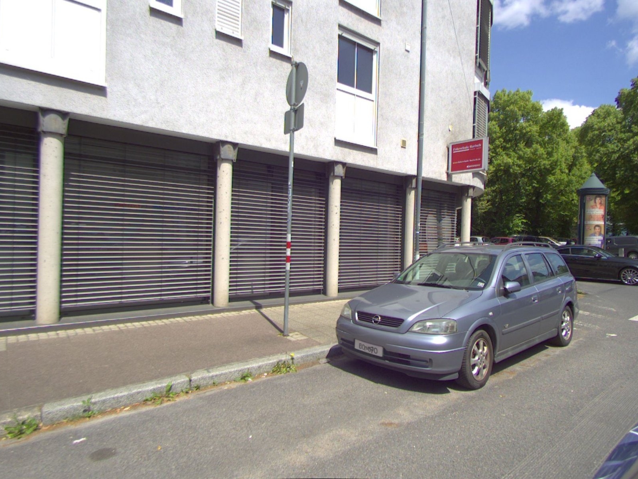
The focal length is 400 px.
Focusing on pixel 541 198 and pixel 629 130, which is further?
pixel 541 198

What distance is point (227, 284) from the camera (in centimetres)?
718

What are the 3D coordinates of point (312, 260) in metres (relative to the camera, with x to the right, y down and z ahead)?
(-0.13, 0.41, 8.20)

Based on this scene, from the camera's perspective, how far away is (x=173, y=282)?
664cm

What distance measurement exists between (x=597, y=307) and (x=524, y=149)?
33.9 metres

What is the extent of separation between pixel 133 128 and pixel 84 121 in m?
0.64

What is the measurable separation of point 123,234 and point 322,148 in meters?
3.88

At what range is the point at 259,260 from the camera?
25.0ft

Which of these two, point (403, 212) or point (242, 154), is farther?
point (403, 212)

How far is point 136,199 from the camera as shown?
627 cm

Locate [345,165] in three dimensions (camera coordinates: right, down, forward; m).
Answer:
(0.58, -1.56, 8.62)

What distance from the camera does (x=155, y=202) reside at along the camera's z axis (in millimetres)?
6439

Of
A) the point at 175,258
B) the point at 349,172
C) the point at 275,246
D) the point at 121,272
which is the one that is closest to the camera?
the point at 121,272

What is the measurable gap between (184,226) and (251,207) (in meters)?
1.30

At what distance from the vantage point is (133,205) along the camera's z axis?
622 cm

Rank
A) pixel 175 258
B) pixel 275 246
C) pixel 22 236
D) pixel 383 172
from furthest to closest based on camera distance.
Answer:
1. pixel 383 172
2. pixel 275 246
3. pixel 175 258
4. pixel 22 236

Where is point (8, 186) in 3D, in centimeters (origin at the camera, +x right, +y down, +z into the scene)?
(-407, -67, 524)

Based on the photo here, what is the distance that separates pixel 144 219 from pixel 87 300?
4.58ft

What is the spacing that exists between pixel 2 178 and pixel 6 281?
1.32 metres

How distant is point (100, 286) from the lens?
5899 mm

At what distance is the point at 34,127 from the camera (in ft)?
17.5

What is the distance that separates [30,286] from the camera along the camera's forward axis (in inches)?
214

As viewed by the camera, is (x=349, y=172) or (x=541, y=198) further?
(x=541, y=198)
